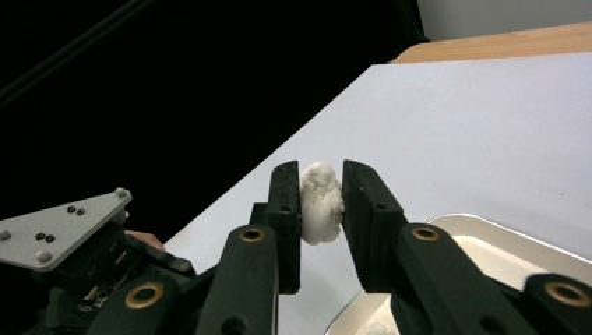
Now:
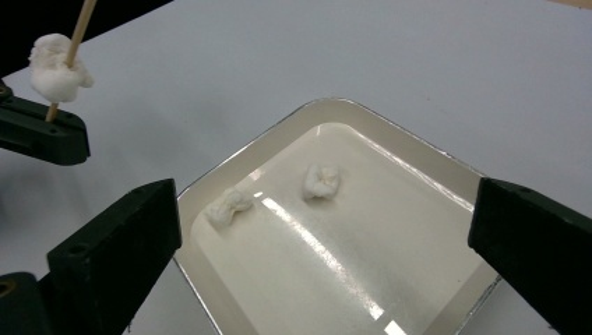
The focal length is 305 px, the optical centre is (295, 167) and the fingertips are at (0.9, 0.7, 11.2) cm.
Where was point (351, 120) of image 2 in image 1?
[474, 232]
